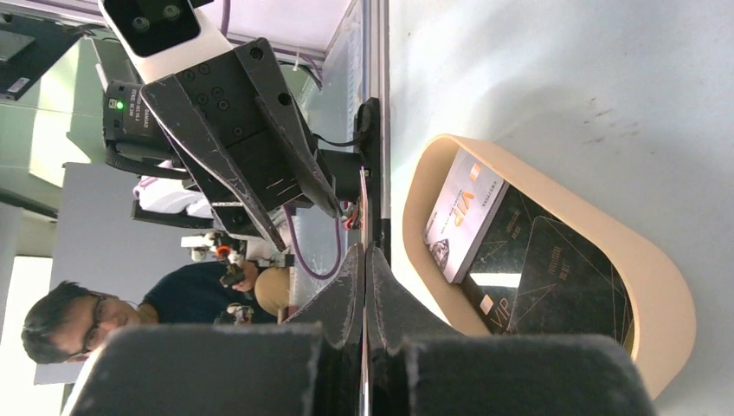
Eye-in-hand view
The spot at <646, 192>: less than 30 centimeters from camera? Yes.
